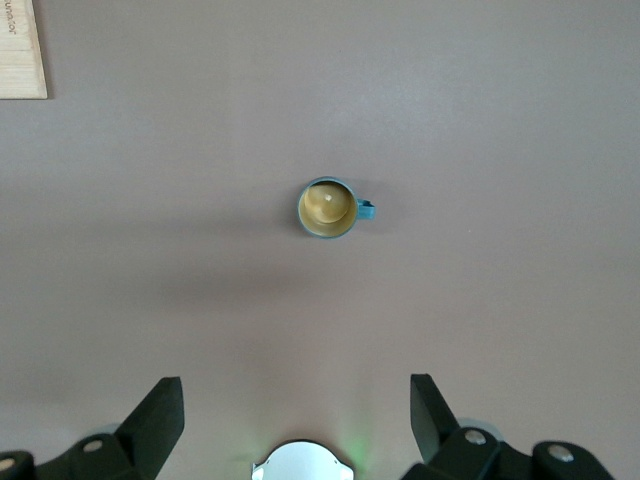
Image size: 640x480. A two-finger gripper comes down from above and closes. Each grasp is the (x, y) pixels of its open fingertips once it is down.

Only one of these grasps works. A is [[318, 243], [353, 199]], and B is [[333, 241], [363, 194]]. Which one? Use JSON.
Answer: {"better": "B", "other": "finger_hits_object"}

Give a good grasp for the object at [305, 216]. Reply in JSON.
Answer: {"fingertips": [[335, 211], [379, 210]]}

